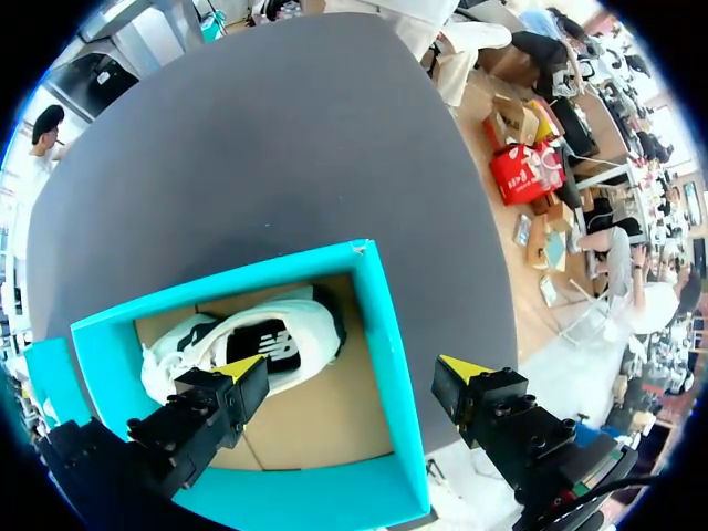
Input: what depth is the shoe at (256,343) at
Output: Approximately 227 mm
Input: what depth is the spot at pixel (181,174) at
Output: Approximately 269 mm
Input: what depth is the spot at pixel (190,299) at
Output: Approximately 167 mm
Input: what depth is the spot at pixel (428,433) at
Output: Approximately 283 mm
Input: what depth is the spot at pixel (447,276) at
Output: Approximately 297 mm
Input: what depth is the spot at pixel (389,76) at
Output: Approximately 311 mm
